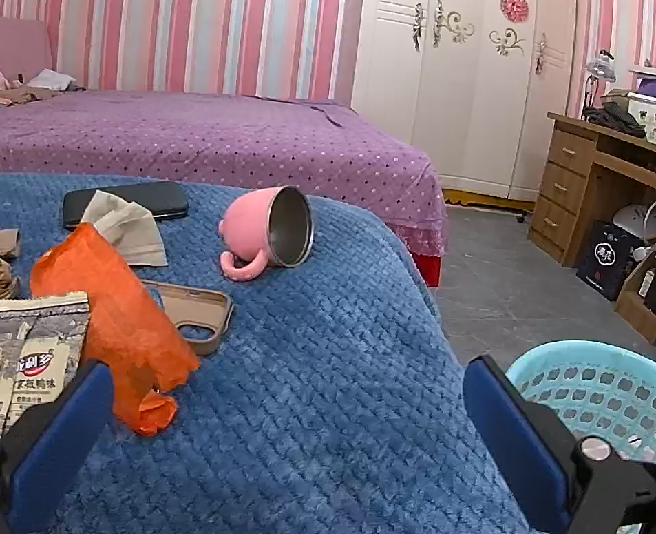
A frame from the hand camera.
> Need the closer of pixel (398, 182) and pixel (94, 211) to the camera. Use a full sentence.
Of pixel (398, 182) and pixel (94, 211), the lower depth value goes to pixel (94, 211).
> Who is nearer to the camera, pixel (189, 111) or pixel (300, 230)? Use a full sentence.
Of the two, pixel (189, 111) and pixel (300, 230), the one nearest the camera is pixel (300, 230).
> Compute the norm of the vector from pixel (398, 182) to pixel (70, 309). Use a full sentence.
Pixel (70, 309) lies at a distance from pixel (398, 182) of about 103.7 centimeters.
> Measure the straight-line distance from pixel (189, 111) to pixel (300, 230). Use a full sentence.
The actual distance between pixel (189, 111) and pixel (300, 230) is close to 136.3 centimeters.
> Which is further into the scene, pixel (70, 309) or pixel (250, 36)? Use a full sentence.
Between pixel (250, 36) and pixel (70, 309), the one that lies farther from the camera is pixel (250, 36).
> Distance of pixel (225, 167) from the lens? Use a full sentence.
Relative to the camera, pixel (225, 167) sits at a depth of 107.7 centimeters.
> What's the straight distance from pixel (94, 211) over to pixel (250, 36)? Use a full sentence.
In the real scene, pixel (94, 211) and pixel (250, 36) are separated by 282.1 centimeters, point to point.
